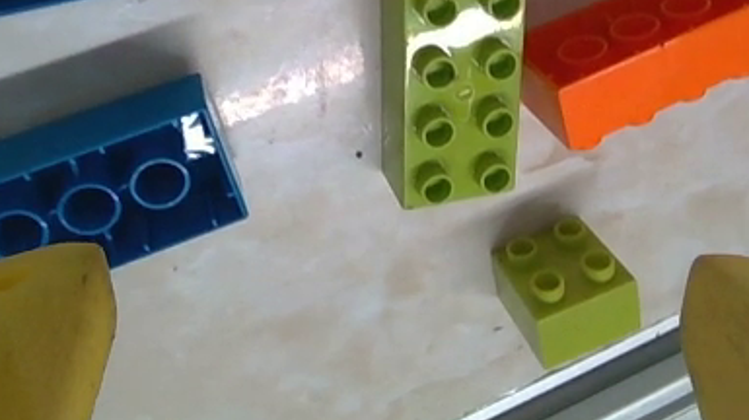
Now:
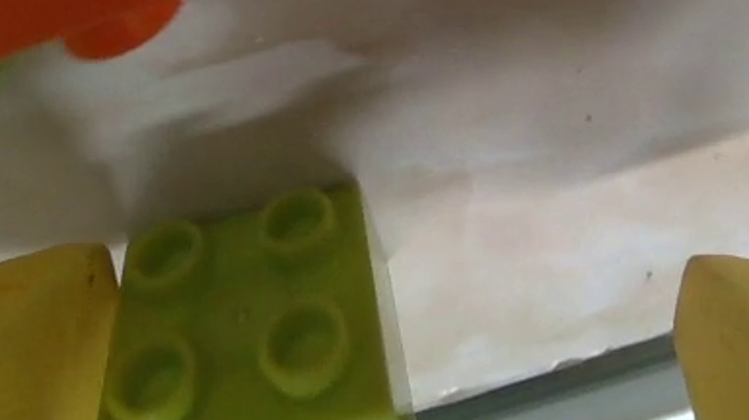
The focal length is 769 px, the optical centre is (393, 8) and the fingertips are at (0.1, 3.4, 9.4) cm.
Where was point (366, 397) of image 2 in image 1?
[626, 277]
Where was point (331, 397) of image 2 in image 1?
[613, 279]
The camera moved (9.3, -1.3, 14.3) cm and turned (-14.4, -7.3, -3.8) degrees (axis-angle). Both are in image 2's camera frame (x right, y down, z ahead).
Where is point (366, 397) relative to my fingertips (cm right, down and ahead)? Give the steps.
Match in image 1: (626, 277)
Lens distortion: small
Corrected for the turn = (626, 277) rotated by (14.4, 7.3, 3.8) degrees = (709, 98)
Parallax in x = 709 - 366 = 343 px
Pixels from centre = 709 - 393 = 316 px
Depth = (focal length * move right - pixels from centre * move ahead) / parallax = (769 * 9.3 - 316 * 14.3) / 343 = (7151.7 - 4518.8) / 343 = 2632.9 / 343 = 7.7 cm
Right of the camera = (x - centre x) * depth / focal length = (366 - 393) * 7.7 / 769 = -0.3 cm
Down from the camera = (y - centre y) * depth / focal length = (397 - 8) * 7.7 / 769 = 3.9 cm
Offset = (right, down, depth) - fingertips = (-0.3, 3.9, 7.7) - (0.1, 3.4, 9.4) = (-0.4, 0.5, -1.7) cm
Between the fingers? yes
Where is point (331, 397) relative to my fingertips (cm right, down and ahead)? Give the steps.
Match in image 1: (613, 279)
Lens distortion: small
Corrected for the turn = (613, 279) rotated by (14.4, 7.3, 3.8) degrees = (696, 99)
Parallax in x = 696 - 331 = 365 px
Pixels from centre = 696 - 393 = 303 px
Depth = (focal length * move right - pixels from centre * move ahead) / parallax = (769 * 9.3 - 303 * 14.3) / 365 = (7151.7 - 4332.9) / 365 = 2818.8 / 365 = 7.7 cm
Right of the camera = (x - centre x) * depth / focal length = (331 - 393) * 7.7 / 769 = -0.6 cm
Down from the camera = (y - centre y) * depth / focal length = (397 - 8) * 7.7 / 769 = 3.9 cm
Offset = (right, down, depth) - fingertips = (-0.6, 3.9, 7.7) - (0.1, 3.4, 9.4) = (-0.7, 0.5, -1.7) cm
Between the fingers? yes
